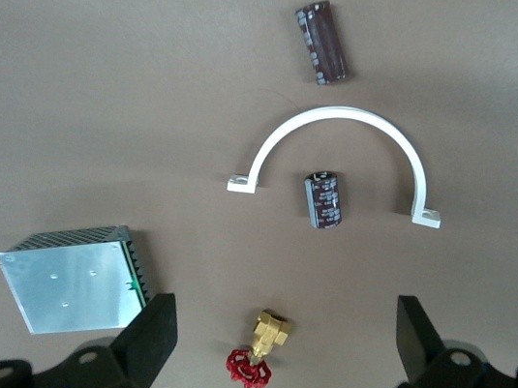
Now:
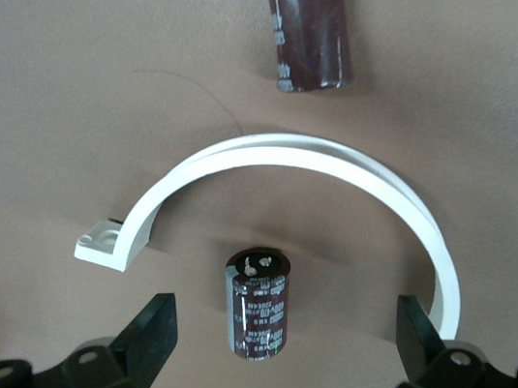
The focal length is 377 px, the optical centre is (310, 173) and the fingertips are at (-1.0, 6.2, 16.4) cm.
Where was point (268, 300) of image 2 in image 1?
[330, 190]
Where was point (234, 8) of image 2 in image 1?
[290, 53]
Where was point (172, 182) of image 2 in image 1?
[271, 141]
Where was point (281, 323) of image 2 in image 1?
[338, 205]
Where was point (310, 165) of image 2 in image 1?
[339, 116]
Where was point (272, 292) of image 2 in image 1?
[331, 185]
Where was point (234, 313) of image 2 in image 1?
[314, 201]
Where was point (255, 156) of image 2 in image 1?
[311, 117]
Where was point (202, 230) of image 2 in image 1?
[287, 169]
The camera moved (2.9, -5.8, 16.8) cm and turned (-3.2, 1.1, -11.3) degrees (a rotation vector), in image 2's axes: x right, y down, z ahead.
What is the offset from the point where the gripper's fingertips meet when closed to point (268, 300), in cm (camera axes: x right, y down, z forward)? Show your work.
Match in image 1: (330, 190)
Lens distortion: small
Without the rotation = (330, 190) rotated by (3.2, -1.1, 11.3) degrees = (321, 172)
Disparity in y = 172 - 300 = -128 px
Pixels from centre = 172 - 173 = -1 px
Depth = (focal length × move down - pixels from centre × move ahead) / disparity = (377 × (-5.8) - (-1) × 16.8) / (-128) = (-2186.6 - (-16.8)) / (-128) = -2169.8 / (-128) = 17.0 cm
Right of the camera = (x - centre x) × depth / focal length = (268 - 310) × 17.0 / 377 = -1.9 cm
Down from the camera = (y - centre y) × depth / focal length = (300 - 173) × 17.0 / 377 = 5.7 cm
From the fingertips = (right, down, depth) - fingertips = (-1.9, 5.7, 17.0) - (-1.0, 6.2, 16.4) = (-0.9, -0.5, 0.6) cm
If I closed now, would that point be between the fingertips? maybe
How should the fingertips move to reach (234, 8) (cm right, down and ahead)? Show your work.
Match in image 1: (290, 53)
Lens distortion: small
Without the rotation = (290, 53) rotated by (3.2, -1.1, 11.3) degrees = (309, 27)
Disparity in x = 309 - 234 = 75 px
Pixels from centre = 309 - 310 = -1 px
Depth = (focal length × move right - pixels from centre × move ahead) / disparity = (377 × 2.9 - (-1) × 16.8) / 75 = (1093.3 - (-16.8)) / 75 = 1110.1 / 75 = 14.8 cm
Right of the camera = (x - centre x) × depth / focal length = (234 - 310) × 14.8 / 377 = -3.0 cm
Down from the camera = (y - centre y) × depth / focal length = (8 - 173) × 14.8 / 377 = -6.5 cm
From the fingertips = (right, down, depth) - fingertips = (-3.0, -6.5, 14.8) - (-1.0, 6.2, 16.4) = (-2.0, -12.7, -1.6) cm
If I closed now, would that point be between the fingertips? no
